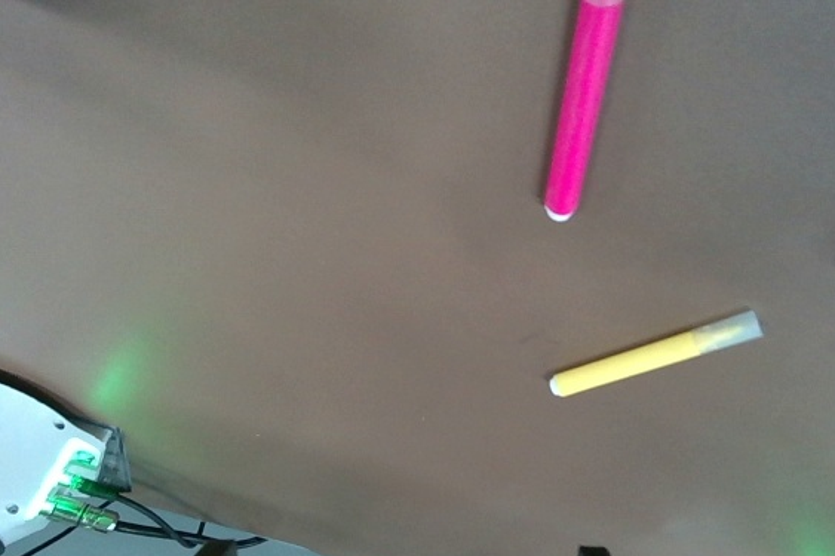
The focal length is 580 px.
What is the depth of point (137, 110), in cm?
27.5
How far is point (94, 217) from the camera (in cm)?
33.4
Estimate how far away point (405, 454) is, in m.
0.504
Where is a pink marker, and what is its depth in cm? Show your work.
Position in the image: (576, 156)
Edge pixels: (563, 105), (598, 112)
Apparent size = sqrt((598 - 563)^2 + (112 - 105)^2) = 36 px
Physical size ≈ 1.5 cm
Distance = focal length * physical size / apparent size = 580 * 1.5 / 36 = 24.2 cm
